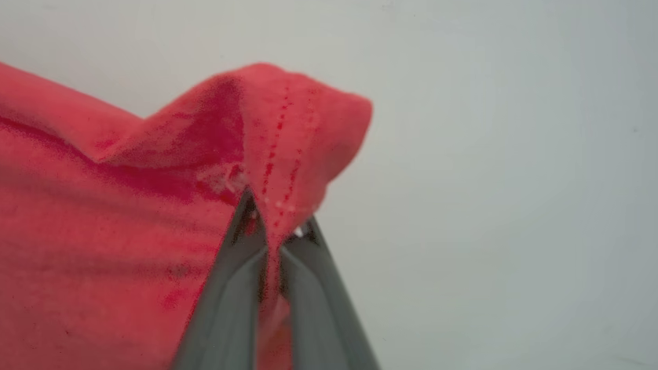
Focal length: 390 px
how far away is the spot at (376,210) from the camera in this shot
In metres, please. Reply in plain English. In camera coordinates, the spot at (376,210) has a depth of 0.380 metres.
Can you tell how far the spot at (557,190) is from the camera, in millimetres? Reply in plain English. The distance between the lens and the spot at (557,190) is 380 millimetres.
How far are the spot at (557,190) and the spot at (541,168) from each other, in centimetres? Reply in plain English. The distance from the spot at (557,190) to the spot at (541,168) is 2.9 centimetres.
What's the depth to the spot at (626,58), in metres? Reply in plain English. The spot at (626,58) has a depth from the camera of 0.336 metres.
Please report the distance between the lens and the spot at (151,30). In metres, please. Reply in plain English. Relative to the camera, the spot at (151,30) sits at a depth of 0.300 metres.
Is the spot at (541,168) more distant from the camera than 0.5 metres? No.
